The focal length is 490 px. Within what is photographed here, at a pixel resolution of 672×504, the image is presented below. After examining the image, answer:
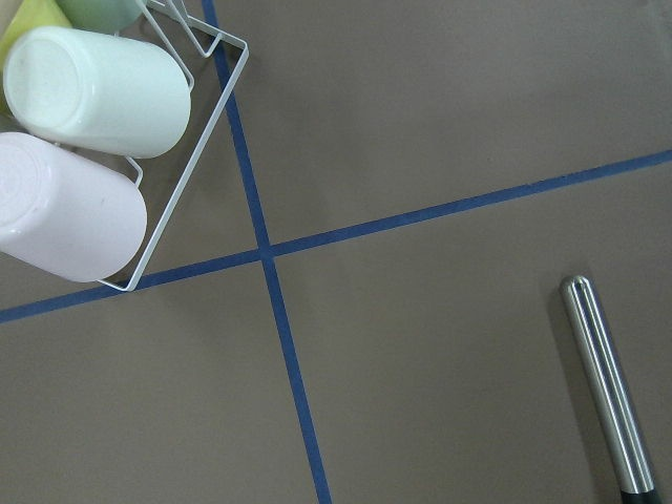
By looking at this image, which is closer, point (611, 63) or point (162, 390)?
point (162, 390)

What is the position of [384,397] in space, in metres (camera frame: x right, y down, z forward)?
(0.039, 0.116, 0.398)

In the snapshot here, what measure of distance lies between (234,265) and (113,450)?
17.2 cm

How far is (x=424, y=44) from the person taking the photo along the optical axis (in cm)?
43.3

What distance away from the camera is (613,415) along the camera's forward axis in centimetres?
39.1

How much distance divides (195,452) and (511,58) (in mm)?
429

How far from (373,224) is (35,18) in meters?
0.267

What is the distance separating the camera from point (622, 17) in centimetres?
44.7

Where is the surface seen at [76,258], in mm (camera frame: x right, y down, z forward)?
(-147, 2, 276)

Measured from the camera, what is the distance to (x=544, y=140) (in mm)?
430

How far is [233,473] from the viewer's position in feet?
1.262

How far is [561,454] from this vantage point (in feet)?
1.315

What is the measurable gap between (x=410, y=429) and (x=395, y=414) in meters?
0.017

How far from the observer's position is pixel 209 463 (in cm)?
38.4

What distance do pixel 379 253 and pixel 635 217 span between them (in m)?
0.228

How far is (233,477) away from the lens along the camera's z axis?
15.14 inches

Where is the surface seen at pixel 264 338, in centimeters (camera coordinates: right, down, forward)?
(-5.9, 6.8, 39.8)

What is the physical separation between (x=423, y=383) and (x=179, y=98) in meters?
0.283

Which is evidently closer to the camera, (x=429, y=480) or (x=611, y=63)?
(x=429, y=480)

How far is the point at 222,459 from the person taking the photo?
1.264ft

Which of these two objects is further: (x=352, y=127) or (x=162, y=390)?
(x=352, y=127)
